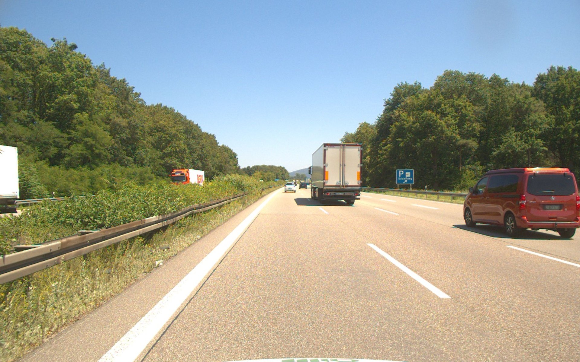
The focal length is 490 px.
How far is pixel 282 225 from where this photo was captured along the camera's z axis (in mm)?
17380

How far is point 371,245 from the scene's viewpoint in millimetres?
11964

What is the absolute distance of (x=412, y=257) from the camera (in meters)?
10.1

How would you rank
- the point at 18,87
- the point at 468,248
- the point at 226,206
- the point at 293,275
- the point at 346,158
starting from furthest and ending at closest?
the point at 18,87 > the point at 346,158 > the point at 226,206 > the point at 468,248 > the point at 293,275

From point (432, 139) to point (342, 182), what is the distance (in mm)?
49565

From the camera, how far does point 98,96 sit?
257 ft

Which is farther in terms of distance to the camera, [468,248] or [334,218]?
[334,218]

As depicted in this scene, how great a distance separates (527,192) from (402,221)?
6.19 metres

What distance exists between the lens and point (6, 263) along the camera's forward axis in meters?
5.12

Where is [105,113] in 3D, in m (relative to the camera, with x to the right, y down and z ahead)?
(-30.46, -9.90, 78.66)

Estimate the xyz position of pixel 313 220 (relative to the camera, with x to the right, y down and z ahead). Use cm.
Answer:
(75, 162, 1938)

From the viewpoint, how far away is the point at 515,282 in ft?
25.0

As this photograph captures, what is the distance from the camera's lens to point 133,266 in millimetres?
8369

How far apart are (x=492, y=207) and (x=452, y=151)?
218 feet

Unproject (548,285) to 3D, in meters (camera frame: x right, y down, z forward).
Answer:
(3.85, 1.56, 7.39)

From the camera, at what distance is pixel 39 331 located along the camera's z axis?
184 inches

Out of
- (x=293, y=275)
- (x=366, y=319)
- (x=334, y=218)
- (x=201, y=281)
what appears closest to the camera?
(x=366, y=319)

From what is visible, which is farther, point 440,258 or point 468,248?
point 468,248

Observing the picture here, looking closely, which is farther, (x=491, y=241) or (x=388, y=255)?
(x=491, y=241)

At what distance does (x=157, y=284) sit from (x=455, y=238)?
366 inches

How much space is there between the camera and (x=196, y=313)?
576 centimetres

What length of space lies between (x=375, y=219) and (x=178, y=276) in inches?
543

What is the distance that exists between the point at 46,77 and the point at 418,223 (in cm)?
6910
